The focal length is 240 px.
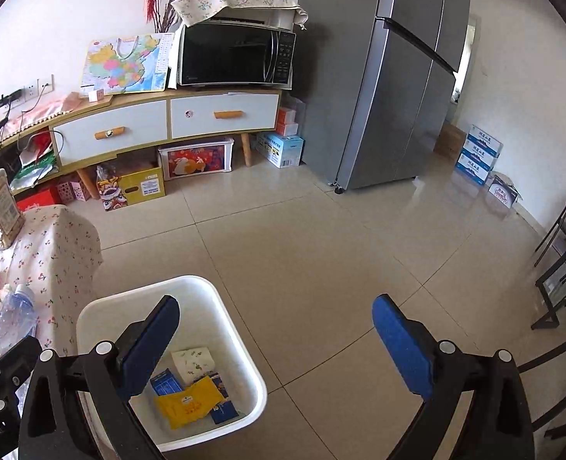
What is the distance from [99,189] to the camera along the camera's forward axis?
0.691m

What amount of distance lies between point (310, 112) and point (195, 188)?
0.645 metres

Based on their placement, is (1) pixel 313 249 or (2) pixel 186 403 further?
(1) pixel 313 249

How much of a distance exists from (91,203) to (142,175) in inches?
11.85

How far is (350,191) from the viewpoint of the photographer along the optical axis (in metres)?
1.116

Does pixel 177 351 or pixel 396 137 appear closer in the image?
pixel 177 351

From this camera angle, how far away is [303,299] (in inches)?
25.04

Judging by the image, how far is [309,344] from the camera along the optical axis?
0.537 meters

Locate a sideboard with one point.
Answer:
[161, 119]

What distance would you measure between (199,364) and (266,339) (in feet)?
0.588

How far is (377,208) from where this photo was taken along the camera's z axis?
1.049 metres

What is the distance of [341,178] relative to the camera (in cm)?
103.8

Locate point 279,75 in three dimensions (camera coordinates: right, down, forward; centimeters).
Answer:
(-1.1, -63.4, 83.5)

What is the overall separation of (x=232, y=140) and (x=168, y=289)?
2.784 ft

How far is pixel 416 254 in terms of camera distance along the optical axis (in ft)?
2.782

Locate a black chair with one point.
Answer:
(564, 258)

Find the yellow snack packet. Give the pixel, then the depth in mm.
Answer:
(188,401), 341 mm

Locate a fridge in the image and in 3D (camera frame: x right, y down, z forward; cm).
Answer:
[390, 84], at (42.6, -57.5, 74.7)

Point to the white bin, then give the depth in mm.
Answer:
[201,321], 373 mm

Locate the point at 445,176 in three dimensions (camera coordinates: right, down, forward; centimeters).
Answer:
(141.7, -46.8, 169.5)

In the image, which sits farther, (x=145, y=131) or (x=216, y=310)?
(x=145, y=131)

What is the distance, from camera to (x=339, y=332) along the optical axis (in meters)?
0.570
